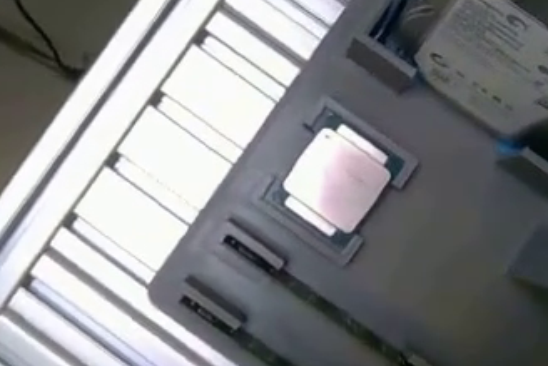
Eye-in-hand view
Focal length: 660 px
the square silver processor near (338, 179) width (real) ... 42 mm
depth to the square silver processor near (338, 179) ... 322 mm
